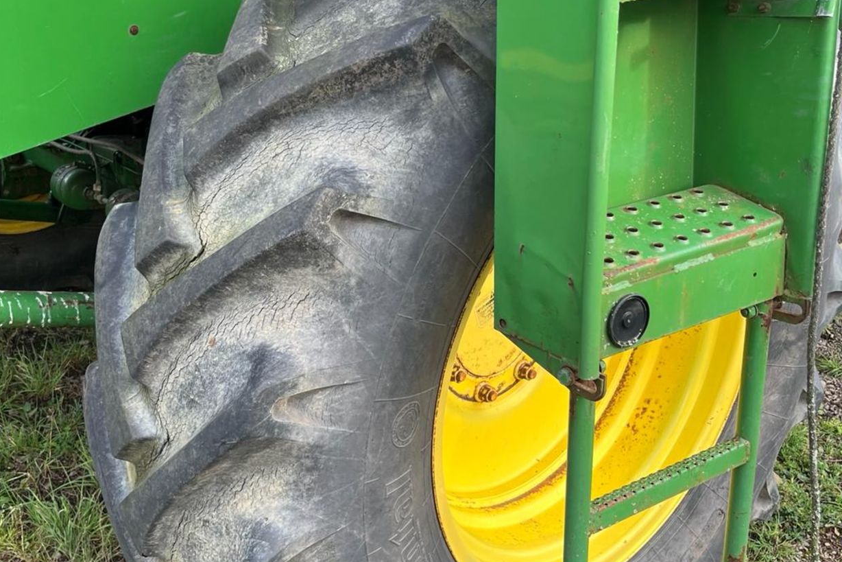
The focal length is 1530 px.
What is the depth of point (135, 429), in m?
2.893
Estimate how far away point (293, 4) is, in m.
3.044
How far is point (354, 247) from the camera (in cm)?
281.2
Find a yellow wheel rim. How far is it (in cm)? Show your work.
Pixel: (533, 445)
Edge pixels: (438, 517), (741, 343)
Span in pixels = sqrt((741 - 438)^2 + (517 - 343)^2) = 349 px
Physical span: about 83.2 cm
Depth = focal length * physical span / span in pixels = 1530 * 83.2 / 349 = 364.7 cm
